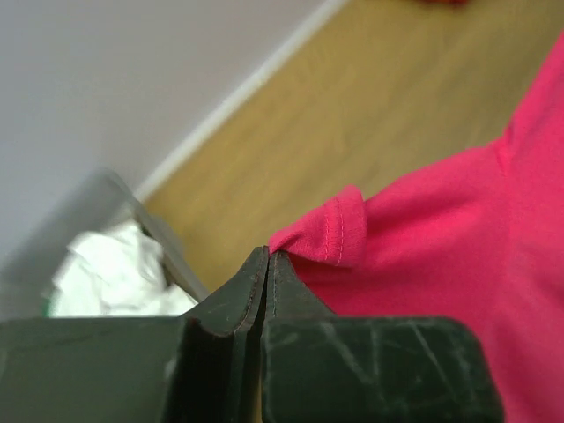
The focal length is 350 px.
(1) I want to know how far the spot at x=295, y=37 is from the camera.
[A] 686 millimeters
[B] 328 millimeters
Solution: [A] 686 millimeters
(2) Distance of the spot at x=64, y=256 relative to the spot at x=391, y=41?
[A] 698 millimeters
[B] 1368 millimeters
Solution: [A] 698 millimeters
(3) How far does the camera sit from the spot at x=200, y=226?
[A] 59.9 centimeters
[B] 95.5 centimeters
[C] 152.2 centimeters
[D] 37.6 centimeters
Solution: [A] 59.9 centimeters
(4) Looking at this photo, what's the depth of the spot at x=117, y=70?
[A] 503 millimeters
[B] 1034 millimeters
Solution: [A] 503 millimeters
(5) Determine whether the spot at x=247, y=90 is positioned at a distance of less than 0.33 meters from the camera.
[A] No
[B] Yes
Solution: [A] No
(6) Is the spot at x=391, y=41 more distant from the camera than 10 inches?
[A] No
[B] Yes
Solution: [B] Yes
